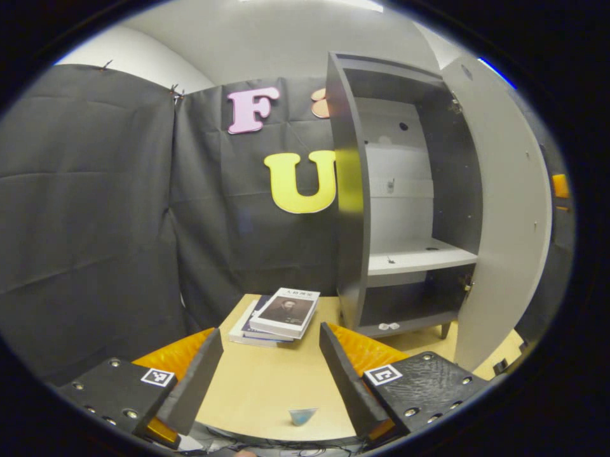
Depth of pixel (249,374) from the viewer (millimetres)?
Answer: Pixel (249,374) sits about 430 mm away.
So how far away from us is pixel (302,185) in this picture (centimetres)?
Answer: Pixel (302,185) sits about 91.6 cm away.
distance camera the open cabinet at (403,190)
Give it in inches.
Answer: Looks like 27.6 in.
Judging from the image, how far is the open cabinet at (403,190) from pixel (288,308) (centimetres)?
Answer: Around 64.3 cm.
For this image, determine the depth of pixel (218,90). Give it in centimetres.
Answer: Its depth is about 85.3 cm.
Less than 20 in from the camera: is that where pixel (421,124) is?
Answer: no
